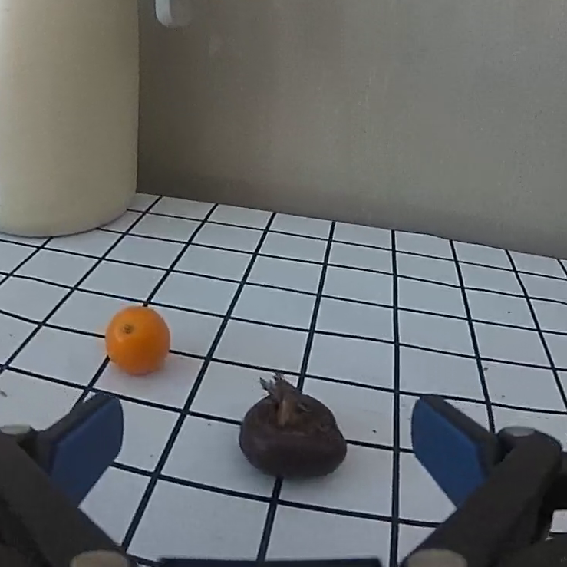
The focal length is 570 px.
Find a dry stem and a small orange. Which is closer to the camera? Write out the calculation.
Dry stem: pixel (286, 403), depth ≈ 22.0 cm
Small orange: pixel (138, 338), depth ≈ 25.3 cm
Comparison: 22.0 < 25.3
Closer: dry stem
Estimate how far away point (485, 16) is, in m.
0.39
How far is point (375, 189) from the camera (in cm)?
46.5
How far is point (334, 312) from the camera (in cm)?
33.6
